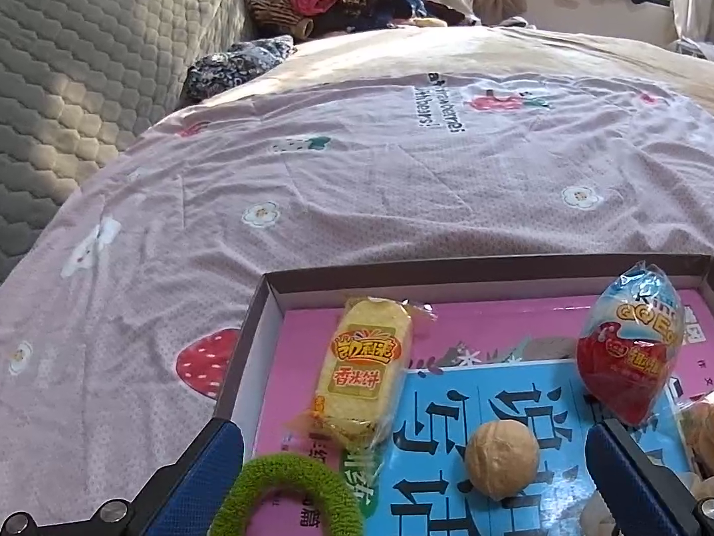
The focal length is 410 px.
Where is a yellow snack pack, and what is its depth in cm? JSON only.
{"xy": [363, 373], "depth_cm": 19.5}
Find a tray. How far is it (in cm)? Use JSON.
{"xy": [491, 270], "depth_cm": 24.6}
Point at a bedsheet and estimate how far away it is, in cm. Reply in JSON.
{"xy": [425, 193], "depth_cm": 33.5}
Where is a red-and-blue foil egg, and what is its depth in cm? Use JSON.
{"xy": [631, 353], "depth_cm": 17.0}
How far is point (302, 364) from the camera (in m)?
0.229
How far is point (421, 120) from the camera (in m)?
0.461
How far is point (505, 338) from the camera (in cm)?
23.3
